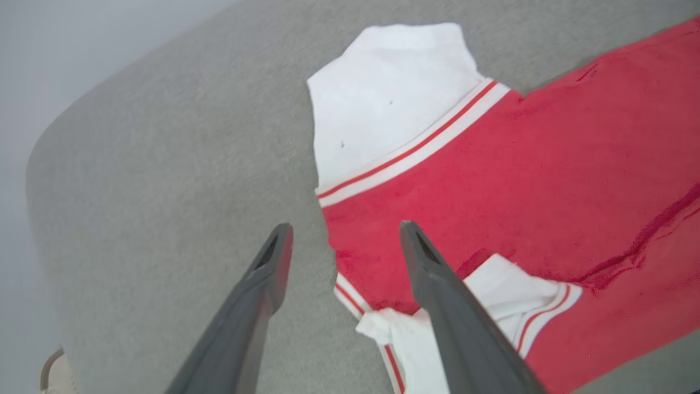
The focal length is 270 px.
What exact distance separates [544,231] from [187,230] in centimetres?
30.9

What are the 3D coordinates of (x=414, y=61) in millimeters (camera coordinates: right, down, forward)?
(63, -119, 253)

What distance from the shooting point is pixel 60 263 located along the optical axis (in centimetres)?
26.8

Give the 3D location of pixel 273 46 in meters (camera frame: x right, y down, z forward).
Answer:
(-0.079, -0.146, 0.278)

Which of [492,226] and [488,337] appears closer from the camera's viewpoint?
[488,337]

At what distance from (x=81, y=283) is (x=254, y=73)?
276 mm

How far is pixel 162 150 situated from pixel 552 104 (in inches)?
14.63

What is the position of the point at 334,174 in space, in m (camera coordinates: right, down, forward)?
(-0.012, -0.011, 0.239)

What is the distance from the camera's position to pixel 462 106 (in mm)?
237

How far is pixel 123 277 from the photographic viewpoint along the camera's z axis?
24.8 cm

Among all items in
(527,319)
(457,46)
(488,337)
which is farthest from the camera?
(457,46)

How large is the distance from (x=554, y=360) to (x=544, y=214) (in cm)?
11.6

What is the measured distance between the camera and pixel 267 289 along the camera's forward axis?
7.4cm

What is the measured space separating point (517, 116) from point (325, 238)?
0.198 meters

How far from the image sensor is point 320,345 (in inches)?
8.37

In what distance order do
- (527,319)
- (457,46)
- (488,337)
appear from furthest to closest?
(457,46) > (527,319) > (488,337)

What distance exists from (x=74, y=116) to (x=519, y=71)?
489 millimetres

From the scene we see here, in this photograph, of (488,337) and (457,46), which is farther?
(457,46)

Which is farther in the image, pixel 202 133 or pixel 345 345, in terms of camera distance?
pixel 202 133

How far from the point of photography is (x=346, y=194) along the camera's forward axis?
0.772 ft

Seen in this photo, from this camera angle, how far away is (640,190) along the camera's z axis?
0.209 meters

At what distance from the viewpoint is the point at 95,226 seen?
26.6 cm

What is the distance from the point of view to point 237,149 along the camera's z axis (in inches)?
10.01
